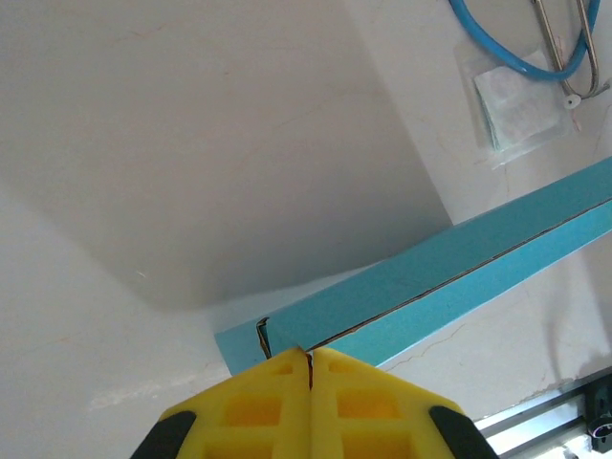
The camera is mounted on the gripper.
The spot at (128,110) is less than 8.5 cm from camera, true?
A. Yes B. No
B.
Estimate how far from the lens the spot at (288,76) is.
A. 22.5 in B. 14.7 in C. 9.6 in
C.
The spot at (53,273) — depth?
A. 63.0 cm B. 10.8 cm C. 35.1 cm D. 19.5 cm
D.
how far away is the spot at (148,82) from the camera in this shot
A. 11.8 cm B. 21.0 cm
B.
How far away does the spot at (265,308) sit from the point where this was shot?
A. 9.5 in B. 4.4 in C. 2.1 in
A.
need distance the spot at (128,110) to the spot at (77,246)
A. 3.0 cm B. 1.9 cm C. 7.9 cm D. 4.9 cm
C.
